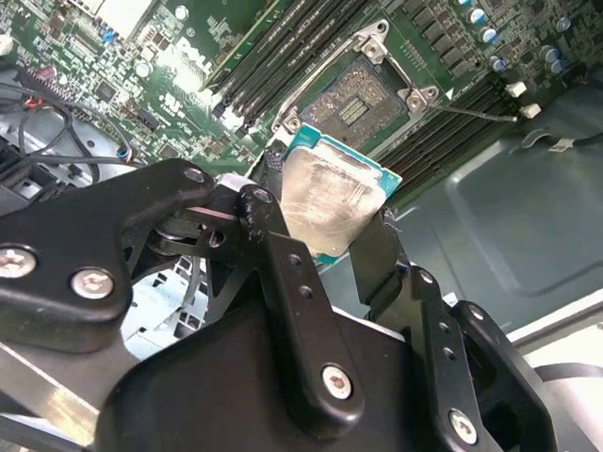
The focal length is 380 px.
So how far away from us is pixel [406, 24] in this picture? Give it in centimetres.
Looks like 23.0 centimetres.
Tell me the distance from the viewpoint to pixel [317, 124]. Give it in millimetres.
The camera is 266 millimetres from pixel [317, 124].
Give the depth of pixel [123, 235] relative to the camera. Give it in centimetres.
Its depth is about 7.7 centimetres.
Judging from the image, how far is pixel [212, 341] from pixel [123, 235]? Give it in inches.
It comes to 1.2 inches.
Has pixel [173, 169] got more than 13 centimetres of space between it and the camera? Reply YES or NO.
NO.
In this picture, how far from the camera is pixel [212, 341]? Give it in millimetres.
Roughly 66 millimetres from the viewpoint.
